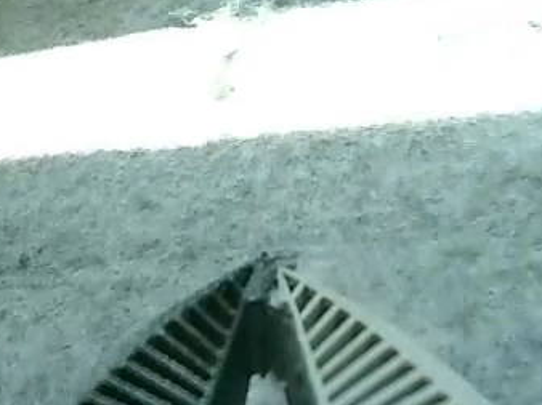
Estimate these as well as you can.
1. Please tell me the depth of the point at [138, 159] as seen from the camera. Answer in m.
Estimated at 0.271 m.
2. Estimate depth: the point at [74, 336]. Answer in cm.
Roughly 23.8 cm from the viewpoint.
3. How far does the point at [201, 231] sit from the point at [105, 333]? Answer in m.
It comes to 0.044 m.
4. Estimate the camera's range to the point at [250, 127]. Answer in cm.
26.6 cm from the camera.
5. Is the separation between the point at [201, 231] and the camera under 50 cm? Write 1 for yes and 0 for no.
1
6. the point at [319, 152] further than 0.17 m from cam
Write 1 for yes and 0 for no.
1
